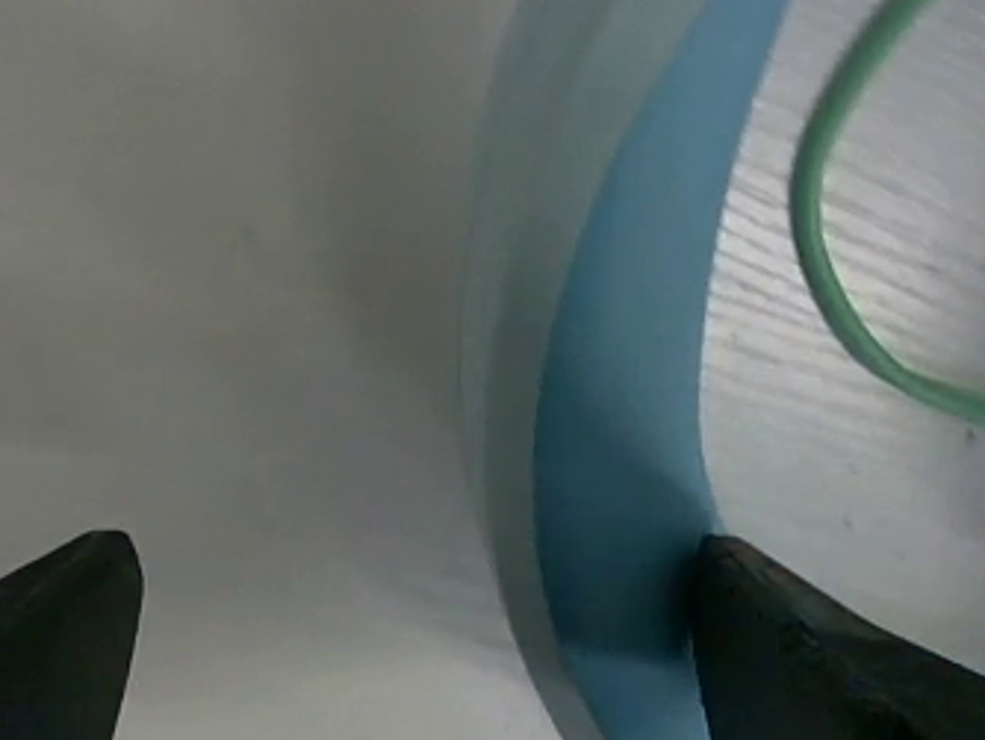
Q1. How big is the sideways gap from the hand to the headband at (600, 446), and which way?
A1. 23 mm right

